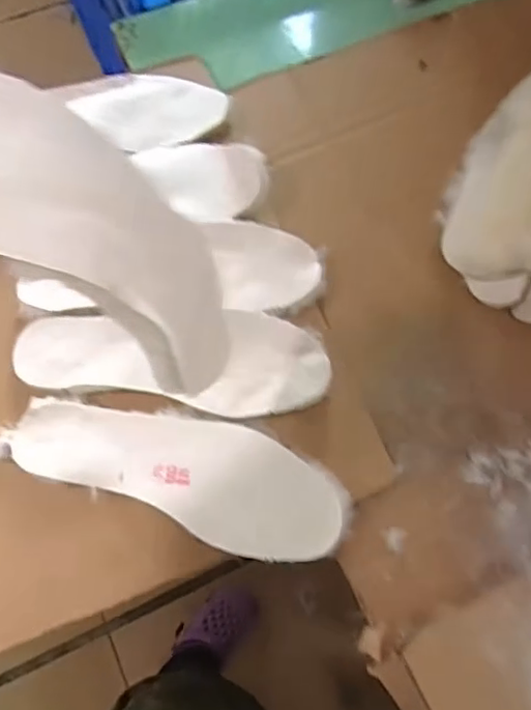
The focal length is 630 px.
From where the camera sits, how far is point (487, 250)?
55.8 centimetres

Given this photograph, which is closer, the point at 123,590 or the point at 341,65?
the point at 123,590

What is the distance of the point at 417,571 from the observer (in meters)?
0.504

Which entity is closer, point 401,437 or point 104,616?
point 401,437

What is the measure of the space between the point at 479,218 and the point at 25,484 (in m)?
0.465

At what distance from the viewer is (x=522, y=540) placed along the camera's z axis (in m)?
0.516

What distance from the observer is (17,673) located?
1134 mm

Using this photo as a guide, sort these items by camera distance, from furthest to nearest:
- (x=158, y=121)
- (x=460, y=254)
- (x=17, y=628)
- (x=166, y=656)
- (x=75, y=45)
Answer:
(x=75, y=45)
(x=166, y=656)
(x=158, y=121)
(x=460, y=254)
(x=17, y=628)

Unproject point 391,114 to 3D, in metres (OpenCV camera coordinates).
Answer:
(0.134, -0.255, 0.666)

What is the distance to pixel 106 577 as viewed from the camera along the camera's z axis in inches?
21.23

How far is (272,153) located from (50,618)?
1.583 feet

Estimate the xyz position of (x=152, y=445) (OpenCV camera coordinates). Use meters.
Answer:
(-0.094, 0.075, 0.525)

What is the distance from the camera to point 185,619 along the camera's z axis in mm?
1157

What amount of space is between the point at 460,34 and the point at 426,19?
4.2cm

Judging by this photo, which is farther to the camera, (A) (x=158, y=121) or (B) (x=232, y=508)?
(A) (x=158, y=121)

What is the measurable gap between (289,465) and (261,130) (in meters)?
0.354

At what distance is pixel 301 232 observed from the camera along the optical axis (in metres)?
0.612

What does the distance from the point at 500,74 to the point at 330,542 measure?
521mm

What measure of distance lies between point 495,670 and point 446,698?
41 mm

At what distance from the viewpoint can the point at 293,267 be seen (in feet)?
1.893

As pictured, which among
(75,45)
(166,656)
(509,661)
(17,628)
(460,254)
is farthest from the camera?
(75,45)

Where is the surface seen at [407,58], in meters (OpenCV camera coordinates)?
(0.157, -0.327, 0.692)

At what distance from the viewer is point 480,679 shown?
46.0cm
